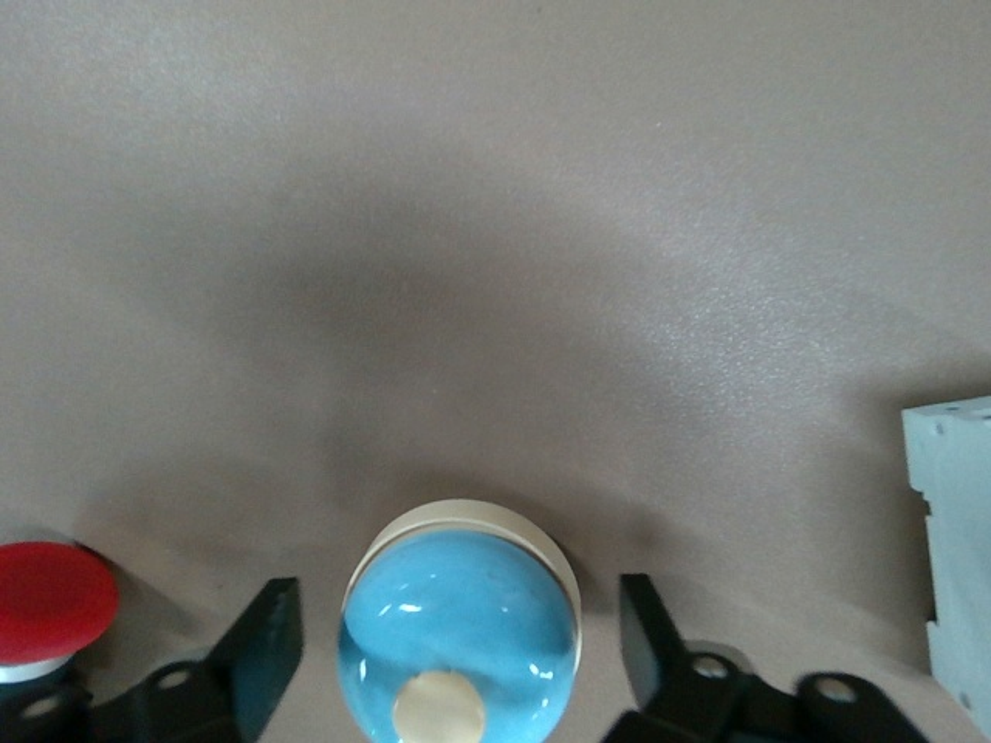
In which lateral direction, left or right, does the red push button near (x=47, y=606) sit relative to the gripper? My answer: left.
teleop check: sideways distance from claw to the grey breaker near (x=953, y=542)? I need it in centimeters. About 11.3 cm to the right, I think.
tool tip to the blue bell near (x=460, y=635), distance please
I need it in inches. The fingertips are 1.3 in from the blue bell near (x=460, y=635).
